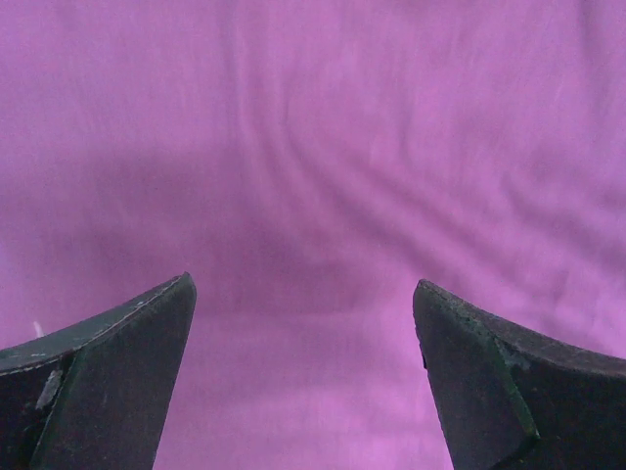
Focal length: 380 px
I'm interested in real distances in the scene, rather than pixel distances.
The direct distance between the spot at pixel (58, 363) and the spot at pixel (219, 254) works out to 12.5 cm.
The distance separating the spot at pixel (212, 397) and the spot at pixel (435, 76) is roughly 19.9 cm.
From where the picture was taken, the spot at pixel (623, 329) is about 20.3 cm away.
